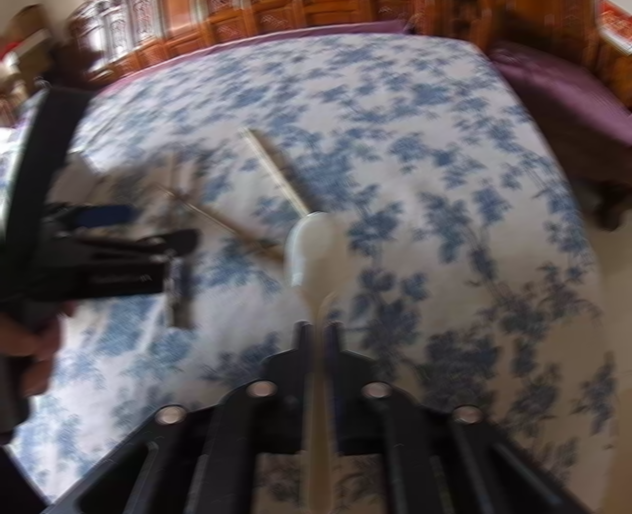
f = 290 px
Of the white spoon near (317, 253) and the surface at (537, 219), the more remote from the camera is the surface at (537, 219).
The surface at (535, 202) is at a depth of 7.4 inches.
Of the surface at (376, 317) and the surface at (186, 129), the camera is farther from the surface at (186, 129).
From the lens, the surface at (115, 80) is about 47.5 inches away.
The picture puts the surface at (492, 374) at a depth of 5.2 inches.
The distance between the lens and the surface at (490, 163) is 8.6 inches.
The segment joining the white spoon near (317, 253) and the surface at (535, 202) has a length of 7.6 inches.
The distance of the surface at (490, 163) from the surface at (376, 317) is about 6.9 inches.
